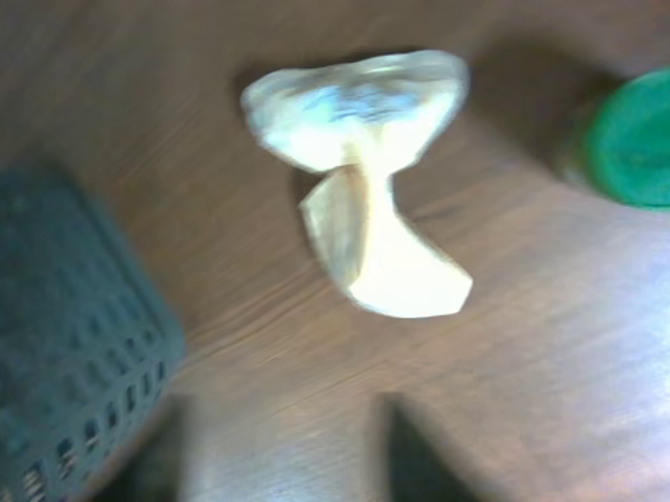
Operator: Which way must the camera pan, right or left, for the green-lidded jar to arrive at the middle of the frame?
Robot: right
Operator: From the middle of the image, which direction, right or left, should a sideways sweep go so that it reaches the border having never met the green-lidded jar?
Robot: left
